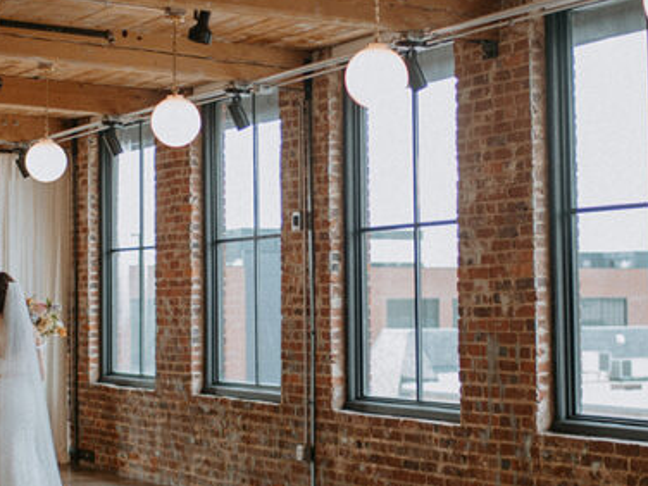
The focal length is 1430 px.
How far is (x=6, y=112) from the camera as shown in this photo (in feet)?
45.1

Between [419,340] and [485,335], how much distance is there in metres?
0.91

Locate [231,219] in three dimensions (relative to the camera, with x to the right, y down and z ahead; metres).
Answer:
(-0.75, -0.19, 11.61)

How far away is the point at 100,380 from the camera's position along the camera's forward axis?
13.7 metres

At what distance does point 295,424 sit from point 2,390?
327 centimetres

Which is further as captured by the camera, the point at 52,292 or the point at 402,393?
the point at 52,292

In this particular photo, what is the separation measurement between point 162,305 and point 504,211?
179 inches

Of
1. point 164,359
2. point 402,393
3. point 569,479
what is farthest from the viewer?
point 164,359

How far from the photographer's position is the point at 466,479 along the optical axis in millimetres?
8675

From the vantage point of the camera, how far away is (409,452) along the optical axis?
9.17m

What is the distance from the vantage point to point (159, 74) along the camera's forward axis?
1085 centimetres

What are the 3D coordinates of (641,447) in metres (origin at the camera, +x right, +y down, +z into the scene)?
(1.64, 1.05, 7.43)

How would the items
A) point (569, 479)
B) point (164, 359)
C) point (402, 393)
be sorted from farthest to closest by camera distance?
point (164, 359)
point (402, 393)
point (569, 479)

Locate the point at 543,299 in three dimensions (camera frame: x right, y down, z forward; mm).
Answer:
(1261, 322, 8240)

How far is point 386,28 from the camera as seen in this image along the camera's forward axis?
8.37 m

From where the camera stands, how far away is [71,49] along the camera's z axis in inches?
387

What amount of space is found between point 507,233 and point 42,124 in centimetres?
687

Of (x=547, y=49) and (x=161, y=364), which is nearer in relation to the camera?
(x=547, y=49)

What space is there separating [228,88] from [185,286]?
199cm

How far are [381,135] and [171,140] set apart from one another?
1.80 m

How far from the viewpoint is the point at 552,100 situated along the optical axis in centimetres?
827

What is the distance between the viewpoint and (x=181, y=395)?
1189 cm

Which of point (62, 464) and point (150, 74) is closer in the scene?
point (150, 74)
